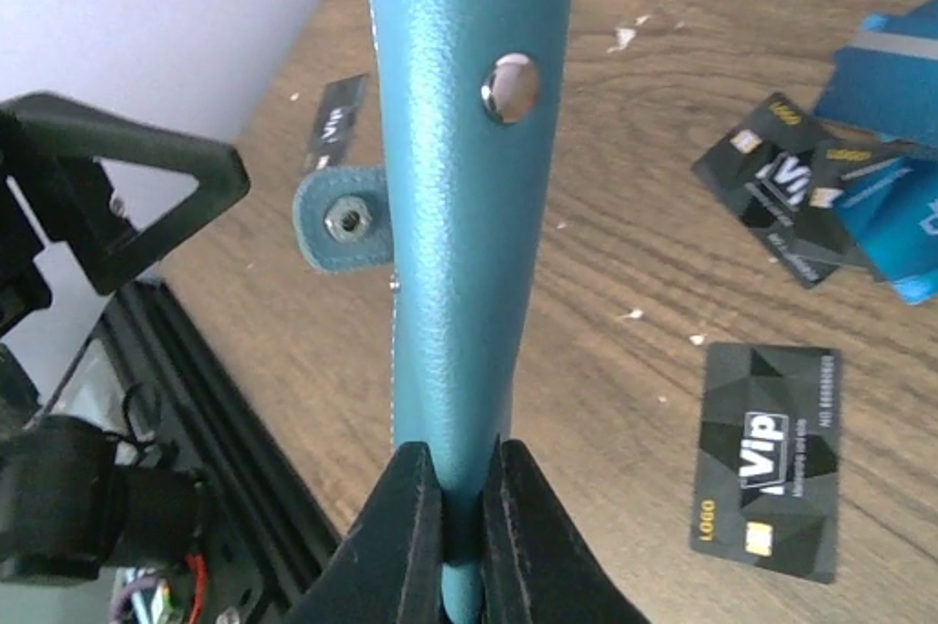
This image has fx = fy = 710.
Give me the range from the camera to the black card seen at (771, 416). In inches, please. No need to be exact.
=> About 11 in
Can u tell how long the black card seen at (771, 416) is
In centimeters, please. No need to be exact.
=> About 9 cm
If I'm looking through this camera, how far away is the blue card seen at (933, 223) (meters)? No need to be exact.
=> About 0.27 m
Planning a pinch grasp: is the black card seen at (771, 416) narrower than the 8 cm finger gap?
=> Yes
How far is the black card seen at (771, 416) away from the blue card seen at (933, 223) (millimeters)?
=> About 96 mm
